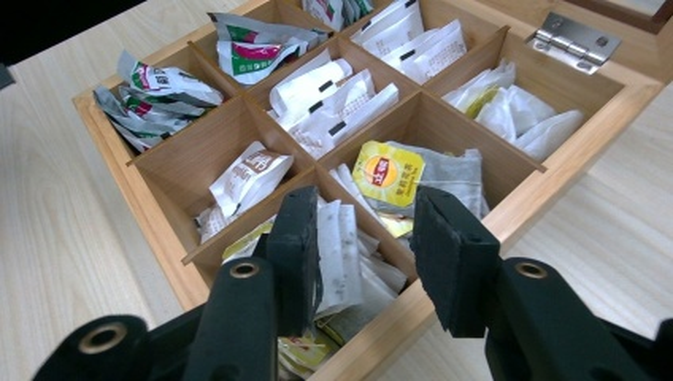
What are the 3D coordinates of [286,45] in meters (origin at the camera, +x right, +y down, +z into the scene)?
(-0.031, -0.092, 0.219)

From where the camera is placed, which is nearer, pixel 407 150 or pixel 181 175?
pixel 407 150

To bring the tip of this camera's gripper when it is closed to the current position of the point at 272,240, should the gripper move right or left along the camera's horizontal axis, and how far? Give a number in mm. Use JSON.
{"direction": "left", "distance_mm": 22}

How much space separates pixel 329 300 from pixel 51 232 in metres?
0.246

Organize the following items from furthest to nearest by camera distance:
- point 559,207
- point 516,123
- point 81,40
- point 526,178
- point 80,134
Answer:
point 81,40 → point 80,134 → point 559,207 → point 516,123 → point 526,178

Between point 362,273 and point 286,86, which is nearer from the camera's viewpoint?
point 362,273

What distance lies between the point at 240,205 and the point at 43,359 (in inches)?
6.35

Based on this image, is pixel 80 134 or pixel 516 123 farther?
pixel 80 134

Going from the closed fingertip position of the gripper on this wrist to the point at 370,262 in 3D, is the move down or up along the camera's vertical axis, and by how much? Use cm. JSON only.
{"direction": "down", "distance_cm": 2.5}

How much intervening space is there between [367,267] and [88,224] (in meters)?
0.222

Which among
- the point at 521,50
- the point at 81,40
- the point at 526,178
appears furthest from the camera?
the point at 81,40

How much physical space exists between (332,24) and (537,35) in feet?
0.388

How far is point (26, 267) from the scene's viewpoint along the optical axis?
240 millimetres

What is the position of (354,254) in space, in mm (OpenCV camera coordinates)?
(7, 24, 129)

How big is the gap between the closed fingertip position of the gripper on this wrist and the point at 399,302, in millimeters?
39

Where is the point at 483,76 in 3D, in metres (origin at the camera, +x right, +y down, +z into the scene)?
(0.085, -0.065, 0.199)

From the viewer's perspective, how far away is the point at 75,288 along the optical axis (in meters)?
0.227

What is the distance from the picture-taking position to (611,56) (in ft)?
0.570

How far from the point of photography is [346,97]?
19.7cm

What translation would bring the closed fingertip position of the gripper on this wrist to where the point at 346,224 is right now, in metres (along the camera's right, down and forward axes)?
(-0.005, 0.007, 0.024)

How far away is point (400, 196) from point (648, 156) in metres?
0.188

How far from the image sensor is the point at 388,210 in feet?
0.545

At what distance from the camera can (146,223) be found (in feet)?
0.517

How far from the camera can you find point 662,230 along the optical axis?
20.0 centimetres

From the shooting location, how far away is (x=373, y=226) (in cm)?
14.7

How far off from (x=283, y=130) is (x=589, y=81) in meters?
0.159

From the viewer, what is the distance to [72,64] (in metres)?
0.363
